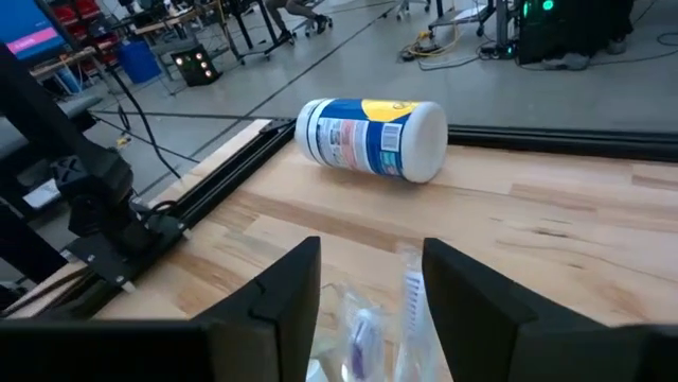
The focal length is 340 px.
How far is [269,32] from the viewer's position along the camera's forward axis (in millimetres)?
4998

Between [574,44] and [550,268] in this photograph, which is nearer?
[550,268]

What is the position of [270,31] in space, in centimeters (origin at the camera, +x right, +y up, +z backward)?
(-100.2, 233.7, -497.9)

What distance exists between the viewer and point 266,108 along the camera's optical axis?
3398 millimetres

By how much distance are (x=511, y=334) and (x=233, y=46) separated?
18.723 ft

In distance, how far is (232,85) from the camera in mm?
4344

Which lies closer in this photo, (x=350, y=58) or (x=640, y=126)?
(x=640, y=126)

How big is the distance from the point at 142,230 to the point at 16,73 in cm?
23.4

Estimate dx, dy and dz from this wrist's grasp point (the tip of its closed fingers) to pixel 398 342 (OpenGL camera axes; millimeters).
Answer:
(44, -119, -208)

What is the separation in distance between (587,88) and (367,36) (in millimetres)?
2853

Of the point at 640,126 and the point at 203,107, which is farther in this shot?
the point at 203,107

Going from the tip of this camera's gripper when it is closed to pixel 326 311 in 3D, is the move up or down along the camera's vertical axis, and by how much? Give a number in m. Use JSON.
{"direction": "down", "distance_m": 0.107}

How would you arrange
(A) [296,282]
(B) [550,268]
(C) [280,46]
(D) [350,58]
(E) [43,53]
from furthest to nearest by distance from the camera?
(C) [280,46] > (D) [350,58] > (E) [43,53] > (B) [550,268] > (A) [296,282]

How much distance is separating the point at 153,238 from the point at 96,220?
0.272ft

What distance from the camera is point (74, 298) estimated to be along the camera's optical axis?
48.3 cm

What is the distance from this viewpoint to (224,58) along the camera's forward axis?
5261mm

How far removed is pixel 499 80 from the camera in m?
2.568

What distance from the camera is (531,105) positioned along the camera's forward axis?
218.6 centimetres

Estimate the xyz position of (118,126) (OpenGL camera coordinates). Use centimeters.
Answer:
(-268.4, 80.1, -415.1)

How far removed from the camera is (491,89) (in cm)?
248.9

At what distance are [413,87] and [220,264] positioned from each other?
268.9cm

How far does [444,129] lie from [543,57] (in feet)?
8.792

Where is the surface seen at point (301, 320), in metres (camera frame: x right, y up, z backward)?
(-0.009, -0.029, -0.078)

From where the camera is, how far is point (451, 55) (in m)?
3.178

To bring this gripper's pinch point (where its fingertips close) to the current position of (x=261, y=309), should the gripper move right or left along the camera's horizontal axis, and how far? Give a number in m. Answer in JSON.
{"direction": "left", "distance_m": 0.025}

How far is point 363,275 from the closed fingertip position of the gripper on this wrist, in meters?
0.291

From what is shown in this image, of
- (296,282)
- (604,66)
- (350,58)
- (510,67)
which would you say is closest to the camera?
(296,282)
